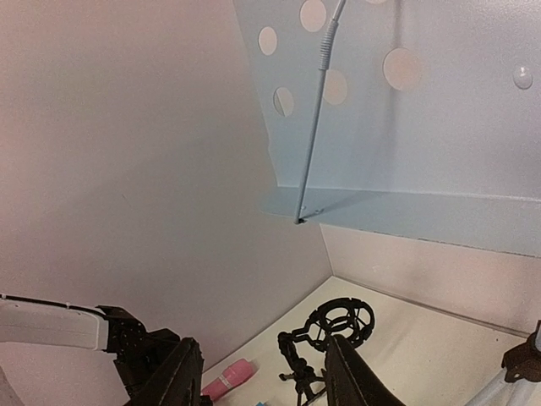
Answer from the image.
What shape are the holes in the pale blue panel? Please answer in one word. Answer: Round
closest to cam between the perforated tray at (x=423, y=127) and the point at (x=111, y=85)? Answer: The perforated tray at (x=423, y=127)
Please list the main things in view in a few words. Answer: Perforated panel, thin rod, black ringed device, pink object, dark gripper fingers, pale walls
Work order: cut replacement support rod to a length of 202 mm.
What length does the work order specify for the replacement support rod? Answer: The work order specifies a length of 202 mm.
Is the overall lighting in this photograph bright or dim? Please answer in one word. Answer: Dim
